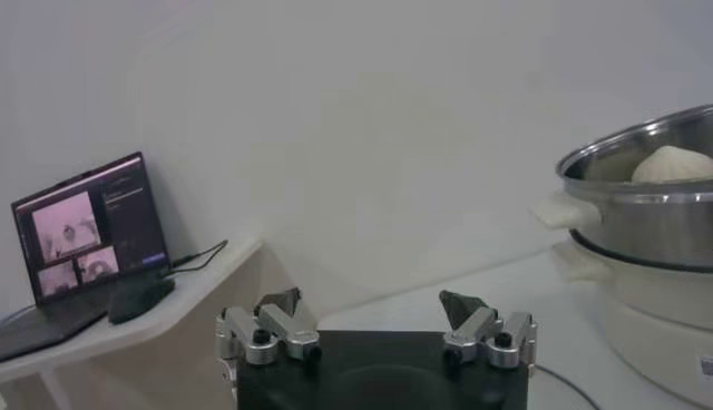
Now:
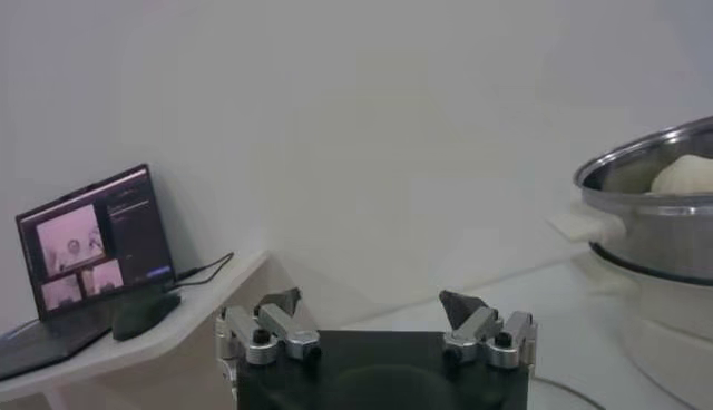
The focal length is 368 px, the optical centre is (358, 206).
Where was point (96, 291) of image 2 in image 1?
[92, 277]
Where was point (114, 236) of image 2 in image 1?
[109, 223]
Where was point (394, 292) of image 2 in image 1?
[386, 279]
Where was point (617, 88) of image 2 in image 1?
[605, 80]
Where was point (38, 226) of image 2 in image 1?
[34, 213]
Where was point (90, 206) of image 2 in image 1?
[85, 193]
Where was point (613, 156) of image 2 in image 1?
[595, 147]
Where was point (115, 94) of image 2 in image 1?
[109, 81]
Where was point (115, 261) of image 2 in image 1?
[110, 248]
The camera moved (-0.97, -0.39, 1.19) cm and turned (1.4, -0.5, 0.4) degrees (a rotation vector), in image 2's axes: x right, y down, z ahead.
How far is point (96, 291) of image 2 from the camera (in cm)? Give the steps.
Match in image 1: (92, 277)
Lens distortion: small
Without the rotation = (92, 277) rotated by (-1.4, 0.5, -0.4) degrees = (96, 288)
Shift in y = 288 - 291 = -3 px, too small to triangulate
Estimated depth ≈ 76.5 cm
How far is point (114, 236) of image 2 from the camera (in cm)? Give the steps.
Match in image 1: (109, 223)
Lens distortion: small
Without the rotation = (109, 223) rotated by (-1.4, 0.5, -0.4) degrees = (113, 234)
Shift in y = 234 - 236 = -2 px, too small to triangulate
Estimated depth ≈ 75.2 cm
